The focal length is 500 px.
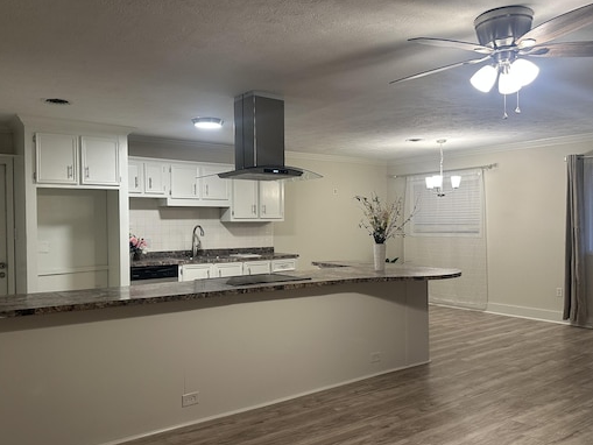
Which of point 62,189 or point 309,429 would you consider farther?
point 62,189

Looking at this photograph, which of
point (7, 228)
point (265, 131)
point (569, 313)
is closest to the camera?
point (265, 131)

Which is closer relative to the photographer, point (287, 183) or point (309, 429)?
point (309, 429)

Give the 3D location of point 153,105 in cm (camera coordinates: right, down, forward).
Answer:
(-129, -105, 444)

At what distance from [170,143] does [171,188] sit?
726 millimetres

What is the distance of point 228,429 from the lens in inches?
130

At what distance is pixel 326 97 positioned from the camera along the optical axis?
168 inches

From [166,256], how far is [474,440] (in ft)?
14.4

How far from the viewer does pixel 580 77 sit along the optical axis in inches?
152

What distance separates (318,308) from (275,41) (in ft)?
6.88

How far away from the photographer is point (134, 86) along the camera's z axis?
3.83 meters

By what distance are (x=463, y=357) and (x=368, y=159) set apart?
4228 mm

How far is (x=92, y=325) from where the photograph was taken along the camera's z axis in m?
2.99

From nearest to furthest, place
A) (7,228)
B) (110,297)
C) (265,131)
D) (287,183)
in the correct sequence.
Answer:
(110,297)
(265,131)
(7,228)
(287,183)

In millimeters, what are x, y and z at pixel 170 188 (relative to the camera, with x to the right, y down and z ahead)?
(-1568, -427, 6161)

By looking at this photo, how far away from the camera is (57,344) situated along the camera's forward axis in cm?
287

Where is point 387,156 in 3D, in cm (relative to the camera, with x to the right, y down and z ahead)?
(149, -108, 831)

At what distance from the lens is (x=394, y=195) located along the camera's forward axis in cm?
893

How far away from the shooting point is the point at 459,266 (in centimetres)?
790

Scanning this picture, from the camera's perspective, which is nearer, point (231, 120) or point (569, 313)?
point (231, 120)

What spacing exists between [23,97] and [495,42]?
143 inches

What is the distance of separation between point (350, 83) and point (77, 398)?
2891mm

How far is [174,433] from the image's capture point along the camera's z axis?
3.22 m
